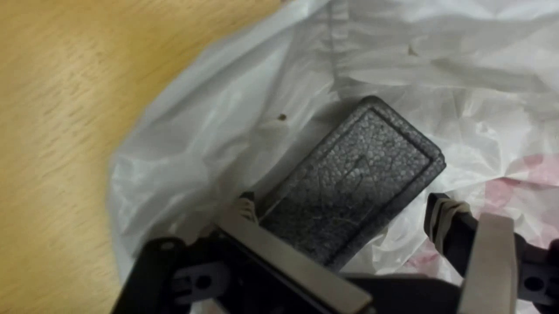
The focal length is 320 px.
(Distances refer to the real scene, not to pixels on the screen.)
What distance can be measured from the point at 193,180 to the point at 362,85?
10.9 cm

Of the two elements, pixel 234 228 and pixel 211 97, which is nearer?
pixel 234 228

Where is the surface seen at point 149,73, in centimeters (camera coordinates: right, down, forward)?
(-7.0, -4.6, 17.2)

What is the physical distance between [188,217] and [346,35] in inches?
5.39

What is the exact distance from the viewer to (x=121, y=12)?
0.537ft

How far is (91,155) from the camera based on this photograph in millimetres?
181

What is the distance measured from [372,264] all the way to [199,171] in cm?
11.8

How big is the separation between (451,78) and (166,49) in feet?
0.511

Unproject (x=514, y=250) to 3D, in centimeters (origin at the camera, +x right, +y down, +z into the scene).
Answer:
(7.5, 3.0, 10.3)

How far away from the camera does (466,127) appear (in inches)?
7.01

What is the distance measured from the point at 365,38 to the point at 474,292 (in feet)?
0.439

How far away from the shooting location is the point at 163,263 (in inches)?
3.77

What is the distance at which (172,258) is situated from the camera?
0.323ft

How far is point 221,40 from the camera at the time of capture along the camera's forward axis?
0.166m

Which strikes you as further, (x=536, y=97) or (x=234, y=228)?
(x=536, y=97)

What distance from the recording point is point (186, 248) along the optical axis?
0.355 feet

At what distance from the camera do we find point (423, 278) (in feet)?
0.312

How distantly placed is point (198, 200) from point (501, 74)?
18.4cm

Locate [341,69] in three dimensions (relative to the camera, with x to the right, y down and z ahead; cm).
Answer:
(3.3, -4.9, 17.5)

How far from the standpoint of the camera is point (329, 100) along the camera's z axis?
0.179m
